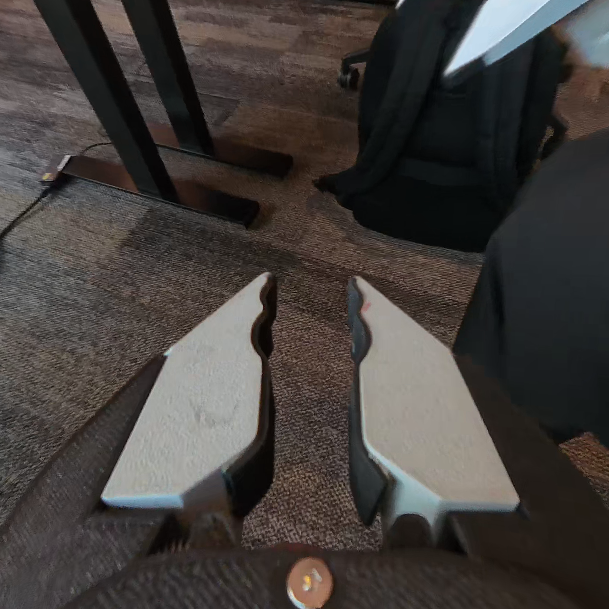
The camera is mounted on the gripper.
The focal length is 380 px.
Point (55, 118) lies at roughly 125.1 centimeters from the camera.
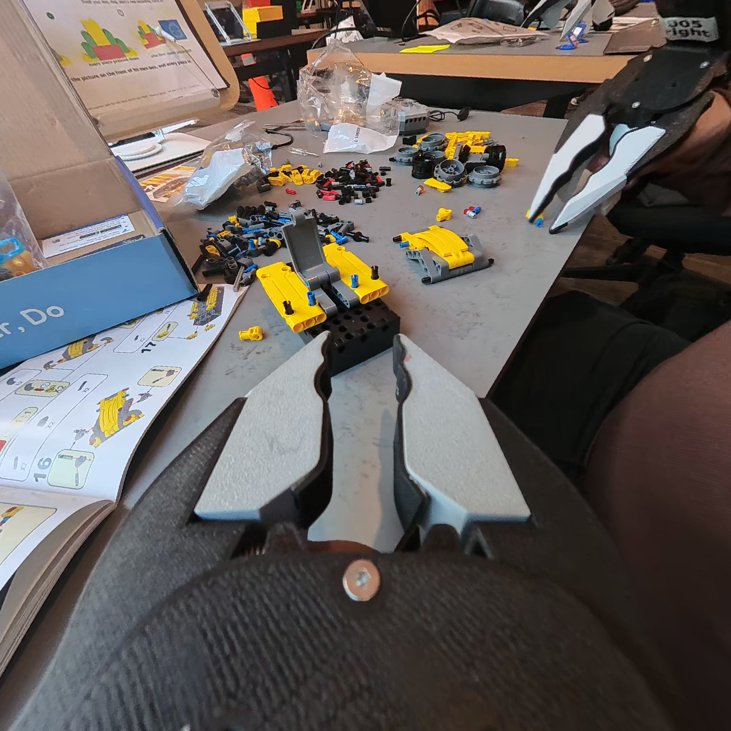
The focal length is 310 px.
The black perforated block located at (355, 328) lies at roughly 19.3 centimeters from the camera.
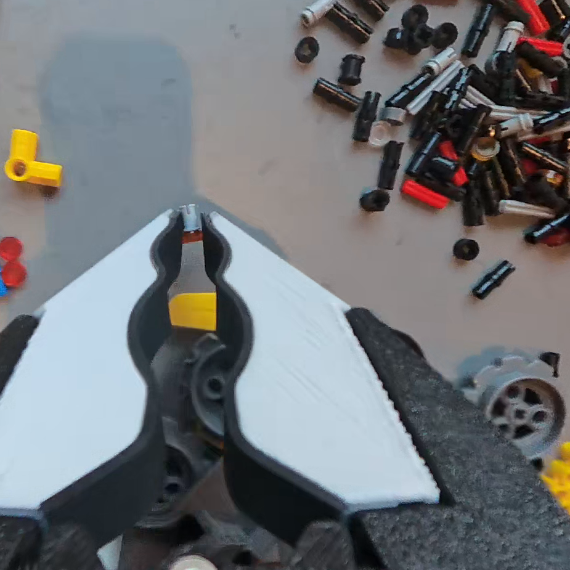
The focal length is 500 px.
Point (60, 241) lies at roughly 15.3 centimeters from the camera.
